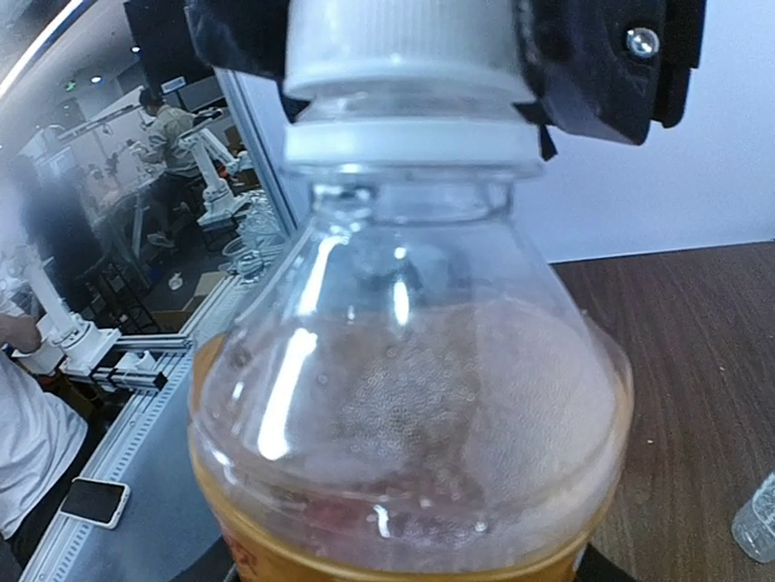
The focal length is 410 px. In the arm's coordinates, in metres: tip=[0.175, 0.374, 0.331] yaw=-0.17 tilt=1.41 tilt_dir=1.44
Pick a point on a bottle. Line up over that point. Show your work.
Bottle: pixel (413, 409)
Going straight down, the gripper lands at: (399, 508)
Offset right in the image: about 0.014 m
Offset up in the image: about -0.010 m (as if seen from straight overhead; perspective puts the point's pixel above the landing spot)
Image right, in the arm's axes = (cos(yaw), sin(yaw)) = (cos(-0.17), sin(-0.17)) = (0.986, -0.169)
Image up, in the arm's axes = (-sin(yaw), cos(yaw)) = (0.169, 0.986)
Move = offset right * image right + offset up * image up = 0.014 * (0.986, -0.169) + (-0.010) * (0.169, 0.986) = (0.012, -0.012) m
New position = tip + move = (0.175, 0.374) + (0.012, -0.012) = (0.187, 0.362) m
Length of the move = sqrt(0.012^2 + (-0.012)^2) = 0.017 m
Lined up before the move (within 0.02 m)? 0.017 < 0.02, so yes
